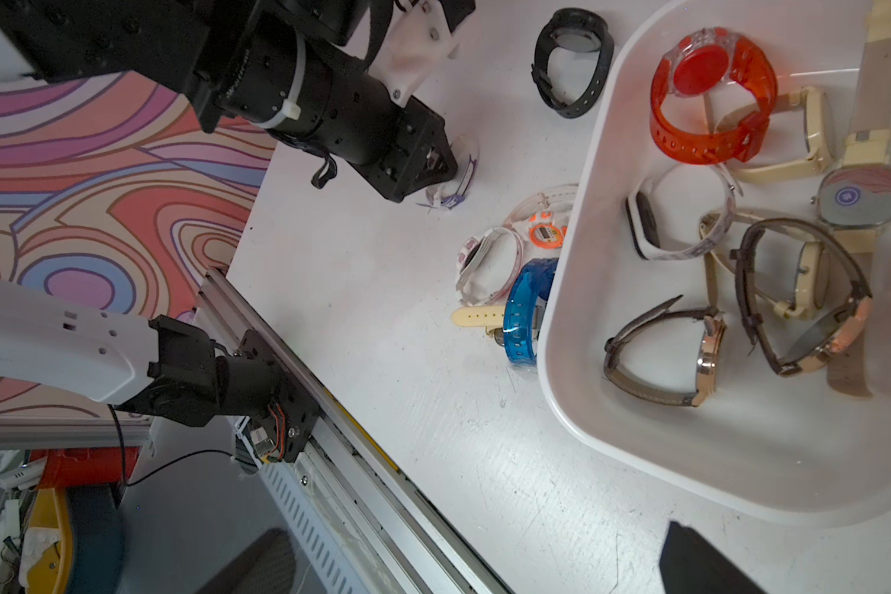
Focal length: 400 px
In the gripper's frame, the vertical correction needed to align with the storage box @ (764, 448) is 0.068 meters down.
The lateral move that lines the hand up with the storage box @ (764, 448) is 0.153 meters right.
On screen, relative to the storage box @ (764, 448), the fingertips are lower.
